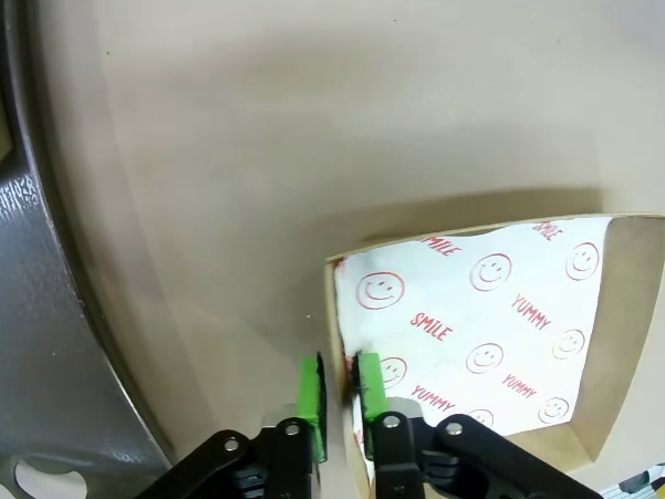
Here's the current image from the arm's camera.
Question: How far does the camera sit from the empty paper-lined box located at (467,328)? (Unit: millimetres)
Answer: 153 mm

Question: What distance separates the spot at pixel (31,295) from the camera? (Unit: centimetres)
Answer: 15.2 cm

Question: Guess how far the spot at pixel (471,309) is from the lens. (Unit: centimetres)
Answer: 15.0 cm

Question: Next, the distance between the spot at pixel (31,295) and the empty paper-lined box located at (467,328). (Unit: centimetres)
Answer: 19.8 cm

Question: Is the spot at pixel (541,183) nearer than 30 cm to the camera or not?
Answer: yes

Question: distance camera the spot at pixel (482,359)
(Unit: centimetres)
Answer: 16.0 cm

